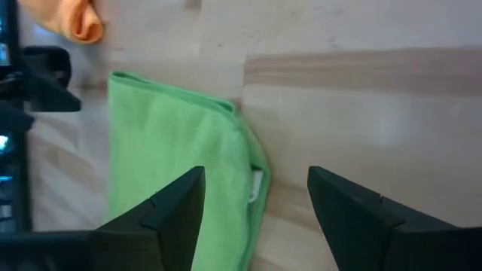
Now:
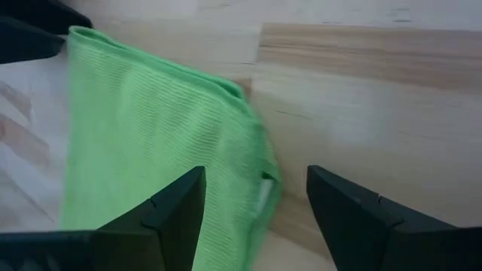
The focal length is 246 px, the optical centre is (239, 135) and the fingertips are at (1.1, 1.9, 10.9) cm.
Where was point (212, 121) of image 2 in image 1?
[215, 130]
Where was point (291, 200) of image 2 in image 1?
[279, 185]
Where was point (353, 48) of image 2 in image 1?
[309, 68]
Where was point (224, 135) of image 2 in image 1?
[224, 141]
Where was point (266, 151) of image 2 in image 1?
[255, 149]
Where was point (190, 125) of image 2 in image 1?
[199, 135]
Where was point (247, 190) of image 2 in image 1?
[243, 180]
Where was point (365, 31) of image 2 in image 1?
[315, 56]
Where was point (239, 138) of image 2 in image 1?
[234, 142]
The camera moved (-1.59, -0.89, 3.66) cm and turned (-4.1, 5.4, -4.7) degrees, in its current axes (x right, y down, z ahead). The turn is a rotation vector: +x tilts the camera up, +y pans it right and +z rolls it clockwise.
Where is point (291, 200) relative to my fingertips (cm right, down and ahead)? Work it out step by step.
Match in image 1: (279, 185)
Lens distortion: small
Corrected for the turn = (279, 185) rotated by (4.1, -5.4, 4.7) degrees = (252, 169)
Shift in x = 252 − 291 = -39 px
Pixels from centre = 252 − 239 = 13 px
Depth = (focal length × move right − pixels from centre × move ahead) / shift = (246 × (-1.59) − 13 × 3.66) / (-39) = (-391.14 − 47.58) / (-39) = -438.72 / (-39) = 11.2 cm
Right of the camera = (x − centre x) × depth / focal length = (291 − 239) × 11.2 / 246 = 2.4 cm
Down from the camera = (y − centre y) × depth / focal length = (200 − 135) × 11.2 / 246 = 3.0 cm
From the fingertips = (right, down, depth) − fingertips = (2.4, 3.0, 11.2) − (1.1, 1.9, 10.9) = (1.3, 1.1, 0.3) cm
Between the fingers? maybe
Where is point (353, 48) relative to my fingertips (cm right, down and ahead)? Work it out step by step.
Match in image 1: (309, 68)
Lens distortion: small
Corrected for the turn = (309, 68) rotated by (4.1, -5.4, 4.7) degrees = (292, 56)
Shift in x = 292 − 353 = -61 px
Pixels from centre = 292 − 239 = 53 px
Depth = (focal length × move right − pixels from centre × move ahead) / shift = (246 × (-1.59) − 53 × 3.66) / (-61) = (-391.14 − 193.98) / (-61) = -585.12 / (-61) = 9.6 cm
Right of the camera = (x − centre x) × depth / focal length = (353 − 239) × 9.6 / 246 = 4.4 cm
Down from the camera = (y − centre y) × depth / focal length = (48 − 135) × 9.6 / 246 = -3.4 cm
From the fingertips = (right, down, depth) − fingertips = (4.4, -3.4, 9.6) − (1.1, 1.9, 10.9) = (3.3, -5.3, -1.3) cm
Between the fingers? no
